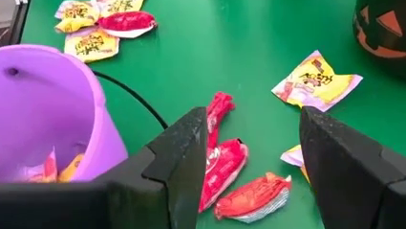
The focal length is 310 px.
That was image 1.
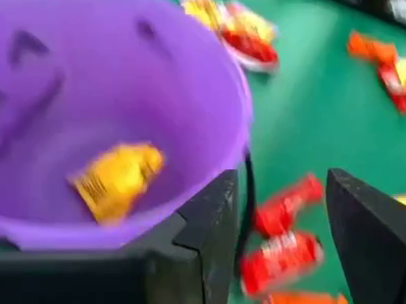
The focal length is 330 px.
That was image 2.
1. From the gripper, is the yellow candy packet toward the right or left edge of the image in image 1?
right
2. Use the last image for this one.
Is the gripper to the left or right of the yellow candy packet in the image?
right
